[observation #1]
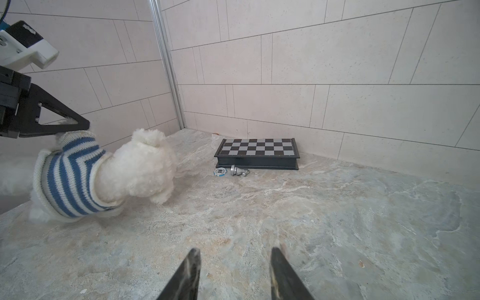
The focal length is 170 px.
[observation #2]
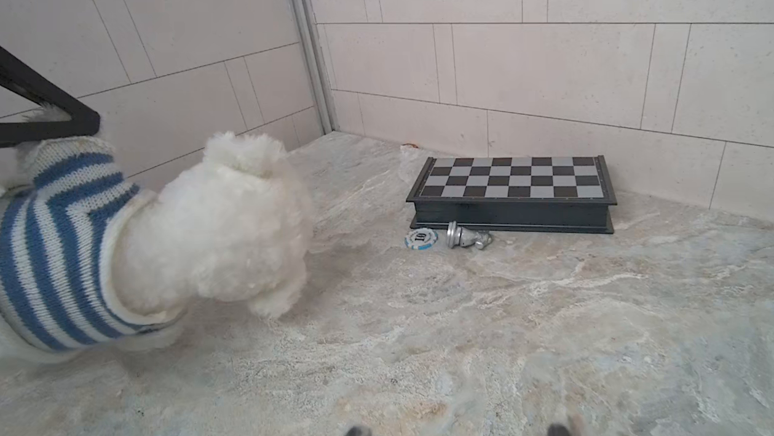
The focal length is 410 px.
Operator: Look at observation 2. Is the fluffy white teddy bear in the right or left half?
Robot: Left.
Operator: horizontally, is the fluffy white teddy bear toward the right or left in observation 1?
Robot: Left.
